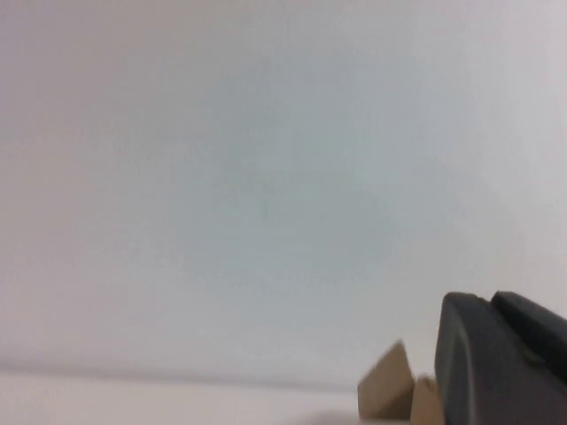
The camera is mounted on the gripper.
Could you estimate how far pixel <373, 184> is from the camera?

roughly 754 mm

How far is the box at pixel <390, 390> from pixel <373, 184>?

roughly 298 mm

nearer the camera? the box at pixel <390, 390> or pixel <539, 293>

the box at pixel <390, 390>

